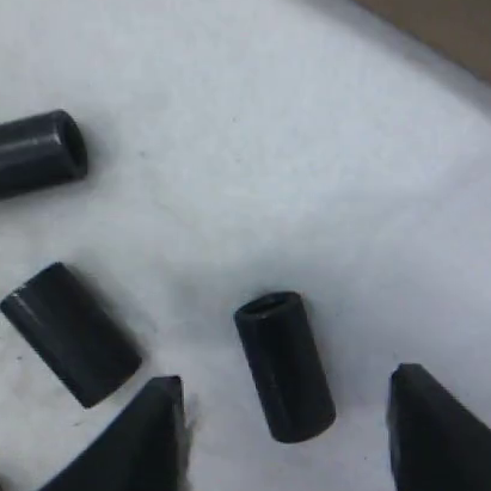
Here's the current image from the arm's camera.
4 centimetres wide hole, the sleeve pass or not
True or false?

true

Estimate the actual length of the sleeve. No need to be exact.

around 4 centimetres

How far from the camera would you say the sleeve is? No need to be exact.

Depth: 14 centimetres.

